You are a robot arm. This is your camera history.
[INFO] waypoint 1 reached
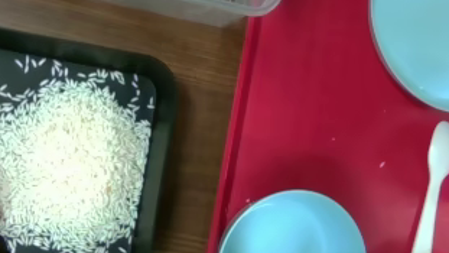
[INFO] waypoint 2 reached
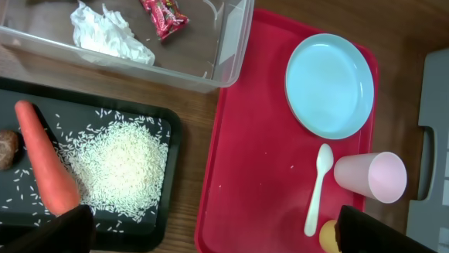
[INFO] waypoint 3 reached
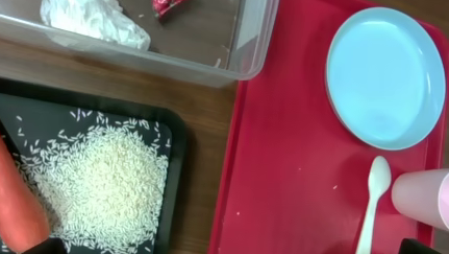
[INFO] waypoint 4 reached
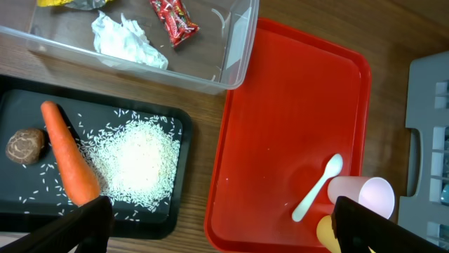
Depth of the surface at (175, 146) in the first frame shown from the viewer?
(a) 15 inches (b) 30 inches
a
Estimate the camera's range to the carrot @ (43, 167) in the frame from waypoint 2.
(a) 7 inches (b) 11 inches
b
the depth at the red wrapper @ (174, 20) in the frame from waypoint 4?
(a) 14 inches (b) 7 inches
a
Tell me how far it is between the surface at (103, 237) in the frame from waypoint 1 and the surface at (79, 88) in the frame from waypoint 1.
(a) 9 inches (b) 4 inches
b
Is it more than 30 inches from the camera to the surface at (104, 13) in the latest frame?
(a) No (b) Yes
a
